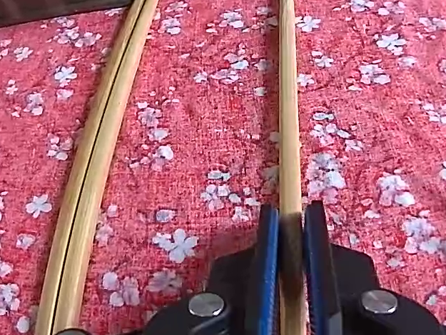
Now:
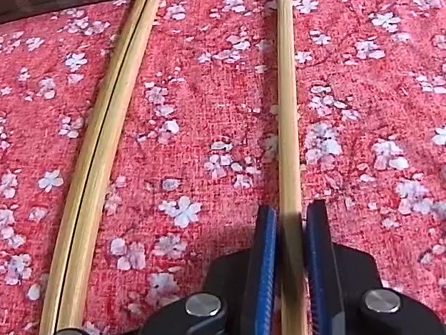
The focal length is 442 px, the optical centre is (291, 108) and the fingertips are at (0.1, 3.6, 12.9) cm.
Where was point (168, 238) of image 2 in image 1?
[163, 274]
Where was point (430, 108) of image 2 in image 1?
[437, 139]
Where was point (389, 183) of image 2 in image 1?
[395, 221]
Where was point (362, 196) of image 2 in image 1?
[367, 234]
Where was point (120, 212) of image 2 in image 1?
[112, 244]
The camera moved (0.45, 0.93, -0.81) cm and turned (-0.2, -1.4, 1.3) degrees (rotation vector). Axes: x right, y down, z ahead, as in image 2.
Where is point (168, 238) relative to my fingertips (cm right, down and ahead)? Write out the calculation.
Match in image 1: (163, 274)
Lens distortion: too large to triangulate
Depth by eye ≈ 13.3 cm
Right of the camera ≈ -3.9 cm
Down from the camera ≈ 4.2 cm
Offset = (right, down, depth) - fingertips = (-3.9, 4.2, 13.3) - (0.1, 3.6, 12.9) = (-4.0, 0.6, 0.4) cm
If I closed now, would that point be between the fingertips? maybe
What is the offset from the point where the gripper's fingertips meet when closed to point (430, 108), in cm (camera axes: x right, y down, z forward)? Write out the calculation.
Match in image 1: (437, 139)
Lens distortion: small
Without the rotation = (437, 139) rotated by (0.2, 1.4, -1.3) degrees = (450, 134)
Parallax in y = 134 - 108 = 26 px
Pixels from centre = 134 - 108 = 26 px
Depth = (focal length * move down - pixels from centre * move ahead) / parallax = (442 * 0.93 - 26 * (-0.81)) / 26 = (411.06 - (-21.06)) / 26 = 432.12 / 26 = 16.6 cm
Right of the camera ≈ 5.4 cm
Down from the camera ≈ 0.0 cm
Offset = (right, down, depth) - fingertips = (5.4, 0.0, 16.6) - (0.1, 3.6, 12.9) = (5.3, -3.6, 3.7) cm
If I closed now, would that point be between the fingertips? no
